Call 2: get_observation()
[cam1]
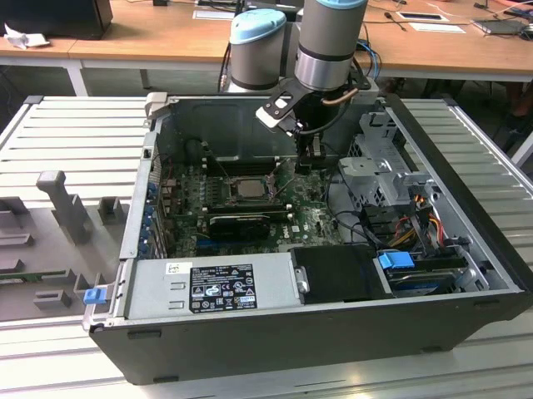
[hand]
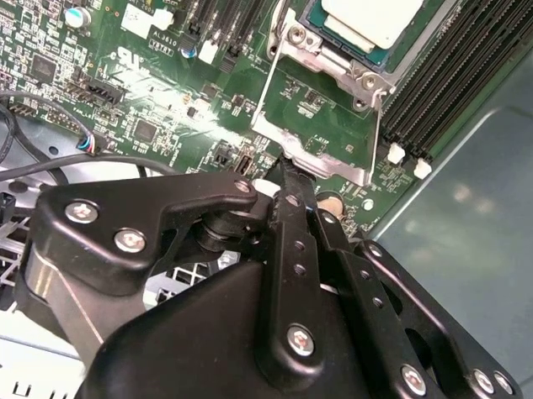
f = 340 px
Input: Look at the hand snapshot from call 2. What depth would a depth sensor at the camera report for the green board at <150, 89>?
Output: The camera sees the green board at <150, 89> at a depth of 180 millimetres.
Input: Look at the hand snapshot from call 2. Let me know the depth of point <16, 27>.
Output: The depth of point <16, 27> is 163 millimetres.
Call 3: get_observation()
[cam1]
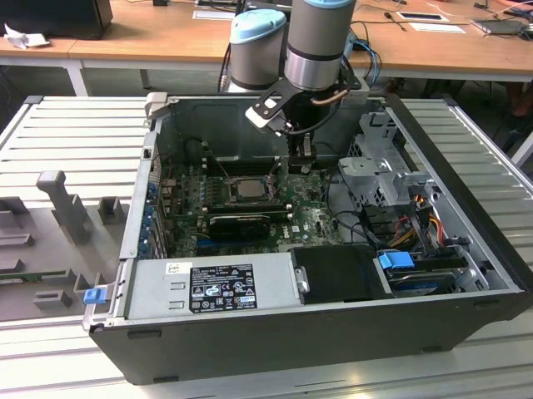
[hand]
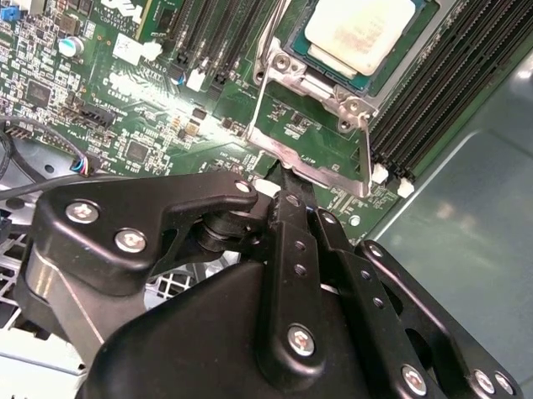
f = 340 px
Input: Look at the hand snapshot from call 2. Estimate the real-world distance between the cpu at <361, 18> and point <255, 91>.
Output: The vector from the cpu at <361, 18> to point <255, 91> has a length of 64 millimetres.
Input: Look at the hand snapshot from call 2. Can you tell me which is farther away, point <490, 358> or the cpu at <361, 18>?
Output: Checking point <490, 358> against the cpu at <361, 18>, the farther from the camera turns out to be the cpu at <361, 18>.
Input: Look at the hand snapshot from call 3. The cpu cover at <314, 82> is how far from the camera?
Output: The distance between the camera and the cpu cover at <314, 82> comes out to 176 millimetres.
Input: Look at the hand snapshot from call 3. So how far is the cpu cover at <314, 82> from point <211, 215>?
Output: The cpu cover at <314, 82> and point <211, 215> are 105 millimetres apart.
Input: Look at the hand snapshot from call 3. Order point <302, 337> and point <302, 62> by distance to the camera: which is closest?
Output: Of point <302, 337> and point <302, 62>, the one in front from the camera's view is point <302, 337>.
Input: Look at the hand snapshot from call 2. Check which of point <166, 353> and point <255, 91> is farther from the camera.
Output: Measured from the camera, the farther of point <166, 353> and point <255, 91> is point <255, 91>.
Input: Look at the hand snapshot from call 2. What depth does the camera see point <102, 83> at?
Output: As far as I can tell, point <102, 83> is 178 millimetres from the camera.
